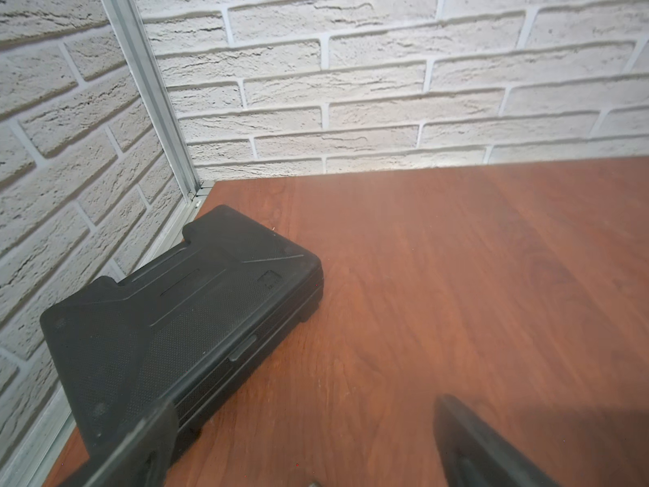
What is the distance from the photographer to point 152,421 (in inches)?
2.88

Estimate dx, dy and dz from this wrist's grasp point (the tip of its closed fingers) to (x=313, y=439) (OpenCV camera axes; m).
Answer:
(-0.003, 0.098, 0.127)

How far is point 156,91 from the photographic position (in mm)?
446

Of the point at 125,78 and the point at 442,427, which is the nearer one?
the point at 442,427

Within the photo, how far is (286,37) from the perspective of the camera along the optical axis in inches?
17.90

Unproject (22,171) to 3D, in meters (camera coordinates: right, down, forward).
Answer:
(-0.304, -0.068, 0.256)

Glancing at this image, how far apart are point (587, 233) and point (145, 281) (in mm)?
554

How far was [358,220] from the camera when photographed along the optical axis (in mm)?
427

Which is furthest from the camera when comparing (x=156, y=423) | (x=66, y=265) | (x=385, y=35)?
(x=385, y=35)

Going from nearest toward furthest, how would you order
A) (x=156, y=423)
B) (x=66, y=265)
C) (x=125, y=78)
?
(x=156, y=423)
(x=66, y=265)
(x=125, y=78)

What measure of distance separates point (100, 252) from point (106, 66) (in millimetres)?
244

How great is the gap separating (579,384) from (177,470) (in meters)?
0.347

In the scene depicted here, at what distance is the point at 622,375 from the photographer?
256 mm

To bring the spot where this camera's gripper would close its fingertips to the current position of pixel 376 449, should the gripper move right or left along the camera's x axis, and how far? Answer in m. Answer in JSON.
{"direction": "right", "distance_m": 0.047}

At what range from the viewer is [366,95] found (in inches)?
20.14

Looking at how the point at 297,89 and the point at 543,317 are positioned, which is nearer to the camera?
the point at 543,317

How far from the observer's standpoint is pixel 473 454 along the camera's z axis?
7.6 cm

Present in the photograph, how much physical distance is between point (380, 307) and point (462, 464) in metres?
0.229

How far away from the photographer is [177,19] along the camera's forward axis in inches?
16.60

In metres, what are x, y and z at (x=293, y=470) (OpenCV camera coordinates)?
(-0.025, 0.165, 0.206)

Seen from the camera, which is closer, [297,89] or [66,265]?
[66,265]

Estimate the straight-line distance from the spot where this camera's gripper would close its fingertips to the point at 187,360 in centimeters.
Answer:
16.1

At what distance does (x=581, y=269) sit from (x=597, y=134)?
1.116 ft

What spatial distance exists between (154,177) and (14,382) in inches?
12.55

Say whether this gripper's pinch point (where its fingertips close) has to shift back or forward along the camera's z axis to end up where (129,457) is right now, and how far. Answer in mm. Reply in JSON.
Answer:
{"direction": "back", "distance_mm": 31}

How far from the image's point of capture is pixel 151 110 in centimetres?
44.0

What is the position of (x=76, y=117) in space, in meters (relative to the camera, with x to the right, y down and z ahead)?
(-0.310, -0.147, 0.324)
